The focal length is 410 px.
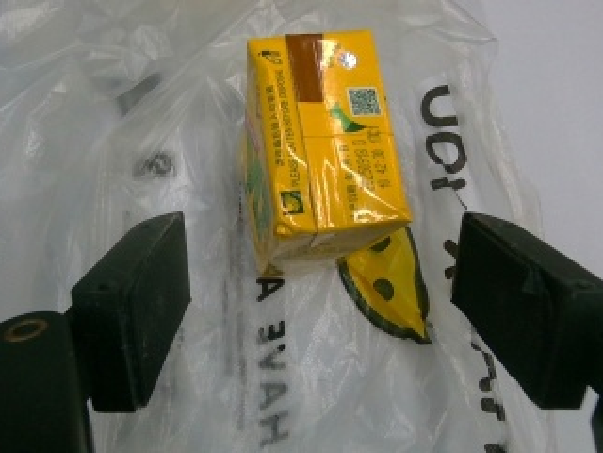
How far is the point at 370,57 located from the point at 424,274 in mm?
126

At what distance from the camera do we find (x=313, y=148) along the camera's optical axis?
0.117 m

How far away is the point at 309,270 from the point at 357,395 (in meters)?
0.066

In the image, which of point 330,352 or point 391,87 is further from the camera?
point 391,87

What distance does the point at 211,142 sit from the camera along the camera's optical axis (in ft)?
0.727

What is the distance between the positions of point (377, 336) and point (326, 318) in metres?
0.028

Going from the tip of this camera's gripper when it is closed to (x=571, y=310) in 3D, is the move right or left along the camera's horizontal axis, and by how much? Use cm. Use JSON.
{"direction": "right", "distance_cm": 3.6}

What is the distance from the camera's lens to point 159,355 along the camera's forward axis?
8.2 centimetres

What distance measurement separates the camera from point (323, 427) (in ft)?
0.646

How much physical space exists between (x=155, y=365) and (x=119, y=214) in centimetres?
14.4

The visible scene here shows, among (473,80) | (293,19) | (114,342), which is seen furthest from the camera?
(293,19)

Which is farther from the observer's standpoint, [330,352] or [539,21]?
[539,21]

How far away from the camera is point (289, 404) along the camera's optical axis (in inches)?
7.78

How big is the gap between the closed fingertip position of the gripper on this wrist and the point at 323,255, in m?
0.058

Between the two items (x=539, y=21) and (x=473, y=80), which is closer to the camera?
(x=473, y=80)

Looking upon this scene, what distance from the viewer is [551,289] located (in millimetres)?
69

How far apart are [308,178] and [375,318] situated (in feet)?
0.401

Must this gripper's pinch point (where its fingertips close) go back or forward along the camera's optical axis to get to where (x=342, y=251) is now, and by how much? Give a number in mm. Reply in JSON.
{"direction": "forward", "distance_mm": 56}

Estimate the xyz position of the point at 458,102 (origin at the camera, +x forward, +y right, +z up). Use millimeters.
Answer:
(210, 81, 63)

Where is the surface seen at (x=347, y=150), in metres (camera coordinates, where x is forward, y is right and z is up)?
(0.118, 0.013, 0.022)

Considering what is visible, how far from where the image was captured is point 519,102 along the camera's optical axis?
10.37 inches

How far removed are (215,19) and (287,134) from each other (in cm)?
10.7

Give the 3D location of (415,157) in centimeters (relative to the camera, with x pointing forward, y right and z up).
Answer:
(23.9, 6.6, 4.0)

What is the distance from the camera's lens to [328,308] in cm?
21.4

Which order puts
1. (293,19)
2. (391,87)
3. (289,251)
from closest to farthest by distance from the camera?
(289,251)
(293,19)
(391,87)

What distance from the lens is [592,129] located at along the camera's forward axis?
0.267 meters

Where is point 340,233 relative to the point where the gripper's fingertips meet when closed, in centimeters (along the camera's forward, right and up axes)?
(0.5, 0.3, 0.5)
